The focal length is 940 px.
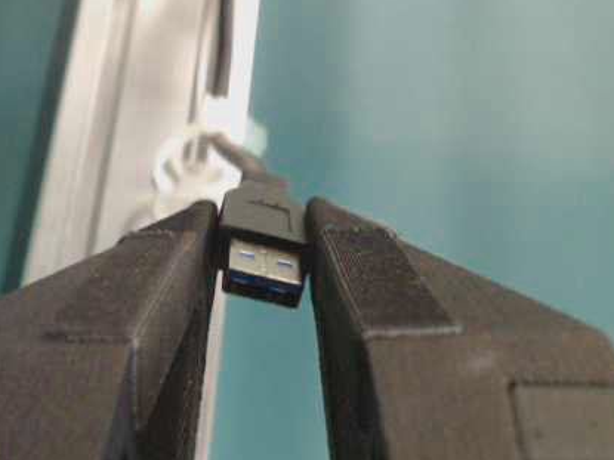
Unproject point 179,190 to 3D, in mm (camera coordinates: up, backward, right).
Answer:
(12, -283, -38)

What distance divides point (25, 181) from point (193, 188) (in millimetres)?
63

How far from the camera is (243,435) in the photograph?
29.3 cm

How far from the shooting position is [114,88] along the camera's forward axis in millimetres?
306

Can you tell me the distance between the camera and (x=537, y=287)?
0.331 metres

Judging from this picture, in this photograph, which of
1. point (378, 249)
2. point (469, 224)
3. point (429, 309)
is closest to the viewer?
point (429, 309)

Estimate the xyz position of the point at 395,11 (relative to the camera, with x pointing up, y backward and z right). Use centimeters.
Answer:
(8.5, -36.4, 3.5)

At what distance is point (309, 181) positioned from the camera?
329mm

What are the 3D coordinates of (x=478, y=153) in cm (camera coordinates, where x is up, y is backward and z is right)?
(2.8, -34.7, 6.3)

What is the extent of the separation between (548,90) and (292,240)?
0.778 ft

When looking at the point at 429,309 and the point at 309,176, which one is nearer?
the point at 429,309

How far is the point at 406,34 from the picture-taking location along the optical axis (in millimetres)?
361

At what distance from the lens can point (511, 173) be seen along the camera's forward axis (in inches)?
13.63

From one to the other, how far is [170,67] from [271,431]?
0.125 m

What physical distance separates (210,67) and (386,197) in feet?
0.251

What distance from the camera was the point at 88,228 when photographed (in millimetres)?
284

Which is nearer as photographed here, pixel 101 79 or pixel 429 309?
pixel 429 309

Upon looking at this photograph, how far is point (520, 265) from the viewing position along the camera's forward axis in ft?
1.092

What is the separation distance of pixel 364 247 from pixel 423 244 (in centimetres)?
21.4

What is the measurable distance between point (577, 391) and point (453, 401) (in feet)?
0.033

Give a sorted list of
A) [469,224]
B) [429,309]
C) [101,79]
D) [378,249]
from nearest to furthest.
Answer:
[429,309] < [378,249] < [101,79] < [469,224]

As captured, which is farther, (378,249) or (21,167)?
(21,167)

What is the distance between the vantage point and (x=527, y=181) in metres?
0.347
